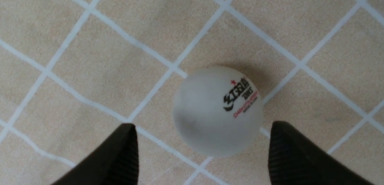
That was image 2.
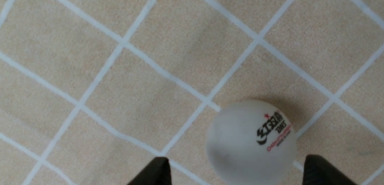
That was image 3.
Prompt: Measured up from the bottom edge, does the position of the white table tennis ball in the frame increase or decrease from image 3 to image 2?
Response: increase

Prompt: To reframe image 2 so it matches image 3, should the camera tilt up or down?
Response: up

